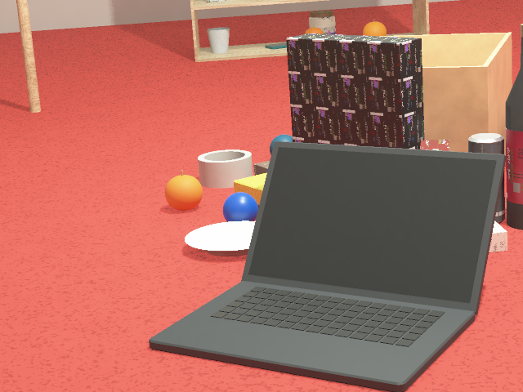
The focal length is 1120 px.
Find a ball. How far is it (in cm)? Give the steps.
Pixel: (240, 207)
Opposite edges: (239, 192), (240, 220)
Size in pixels = sqrt((240 - 239)^2 + (220 - 192)^2) = 28 px
Physical size: about 4.6 cm
Depth = focal length * physical size / size in pixels = 1120 * 4.6 / 28 = 184.0 cm
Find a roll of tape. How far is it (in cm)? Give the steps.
Pixel: (224, 167)
Opposite edges: (198, 171), (252, 166)
Size in pixels = sqrt((252 - 198)^2 + (171 - 166)^2) = 54 px
Physical size: about 9.8 cm
Depth = focal length * physical size / size in pixels = 1120 * 9.8 / 54 = 203.3 cm
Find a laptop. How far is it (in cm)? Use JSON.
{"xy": [354, 265], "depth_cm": 143.0}
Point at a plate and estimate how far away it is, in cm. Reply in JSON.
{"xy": [223, 238], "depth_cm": 171.5}
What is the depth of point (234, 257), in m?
1.636
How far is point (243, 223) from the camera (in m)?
1.743
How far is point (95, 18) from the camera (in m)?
4.839
